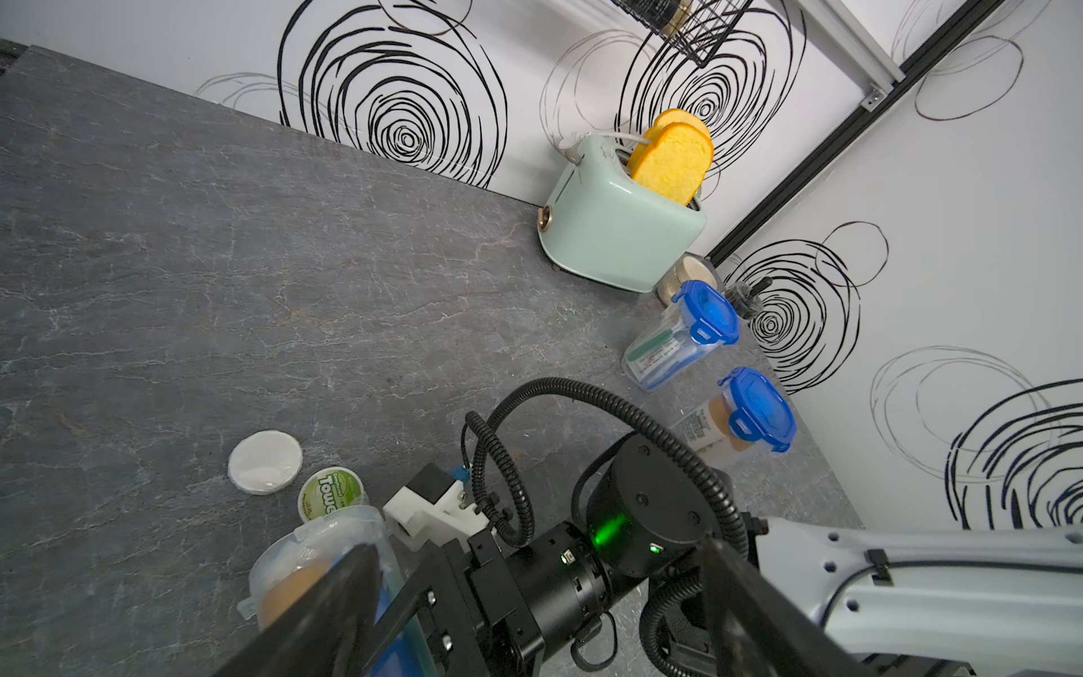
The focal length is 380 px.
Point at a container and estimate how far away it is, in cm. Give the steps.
Position in the image: (697, 325)
Edge pixels: (643, 389), (723, 297)
Span in pixels = √((723 - 643)² + (389 - 297)²) = 122 px
Physical span ≈ 15.6 cm
Depth = focal length × physical span / span in pixels = 380 × 15.6 / 122 = 48.6 cm
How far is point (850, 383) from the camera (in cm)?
71.5
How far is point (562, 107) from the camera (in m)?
0.606
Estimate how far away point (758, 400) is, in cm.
40.5
